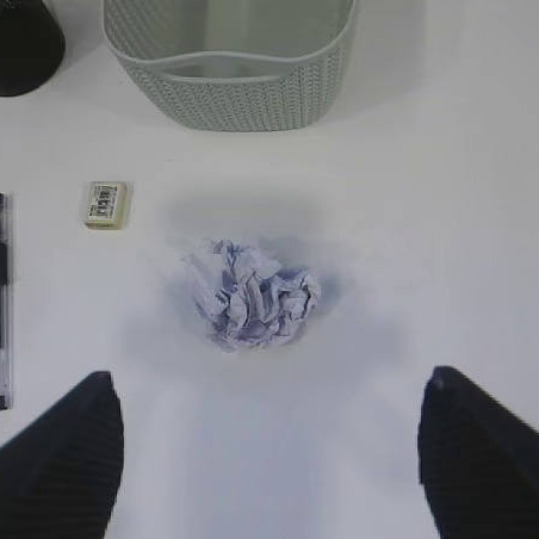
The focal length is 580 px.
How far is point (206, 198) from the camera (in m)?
0.401
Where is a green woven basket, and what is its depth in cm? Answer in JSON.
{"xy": [228, 72], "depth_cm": 33.2}
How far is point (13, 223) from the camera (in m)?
0.412
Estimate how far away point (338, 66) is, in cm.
34.8
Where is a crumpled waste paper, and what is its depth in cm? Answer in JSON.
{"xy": [248, 295], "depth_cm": 32.6}
